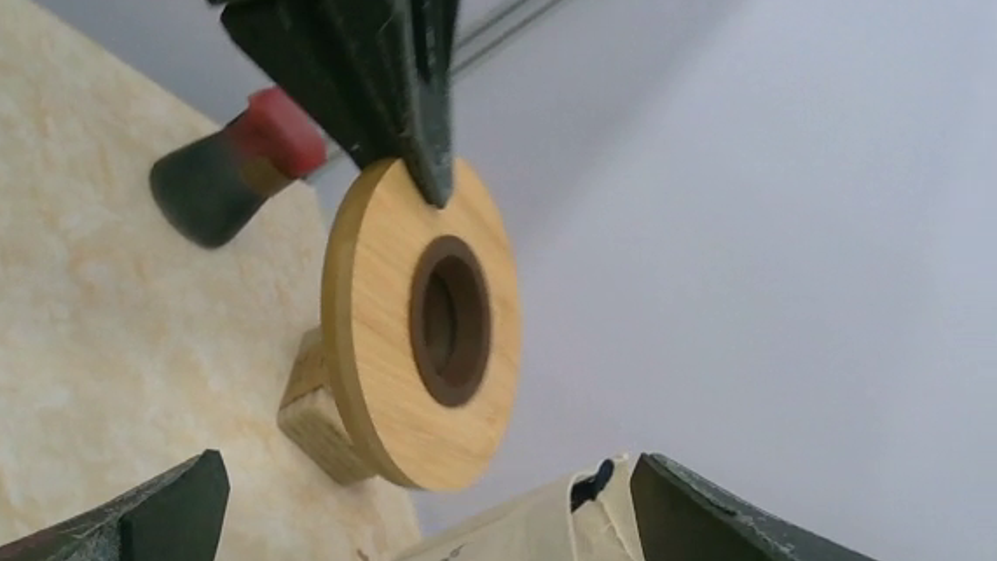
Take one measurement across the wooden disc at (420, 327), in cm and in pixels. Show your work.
Physical size ~ 9.5 cm
Opposite edges: (420, 194), (420, 486)
Size in pixels = 486 - 194 = 292 px
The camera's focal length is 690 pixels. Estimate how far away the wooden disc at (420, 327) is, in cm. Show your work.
Distance from the camera = focal length * physical size / size in pixels = 690 * 9.5 / 292 = 22.4 cm
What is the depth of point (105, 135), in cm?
55.7
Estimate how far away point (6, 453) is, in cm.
36.5
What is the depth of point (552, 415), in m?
0.696
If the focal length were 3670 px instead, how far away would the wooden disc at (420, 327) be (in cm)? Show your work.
Distance from the camera = focal length * physical size / size in pixels = 3670 * 9.5 / 292 = 119.4 cm
